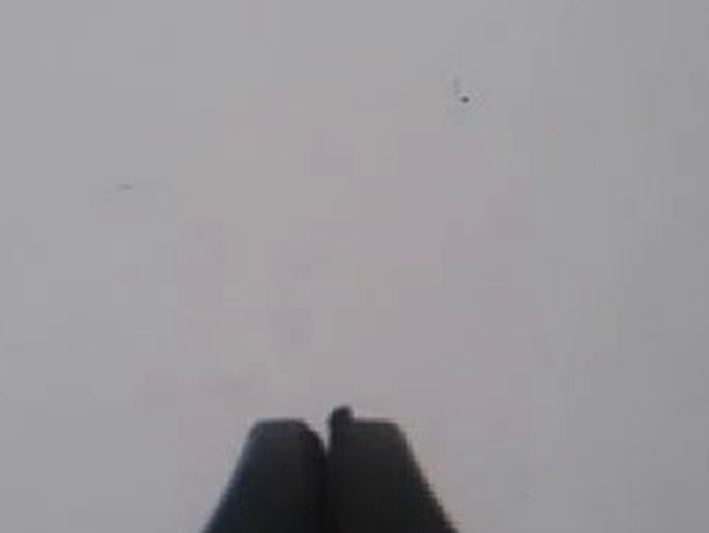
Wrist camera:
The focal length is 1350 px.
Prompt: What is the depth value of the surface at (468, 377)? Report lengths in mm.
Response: Around 282 millimeters

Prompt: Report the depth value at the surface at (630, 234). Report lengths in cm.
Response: Around 30.5 centimeters

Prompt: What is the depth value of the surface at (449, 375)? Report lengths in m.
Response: Around 0.283 meters

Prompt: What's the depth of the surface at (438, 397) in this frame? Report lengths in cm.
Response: Around 27.9 centimeters

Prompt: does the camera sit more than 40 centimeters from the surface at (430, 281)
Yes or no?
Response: No

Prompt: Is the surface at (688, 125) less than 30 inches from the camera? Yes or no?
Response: Yes

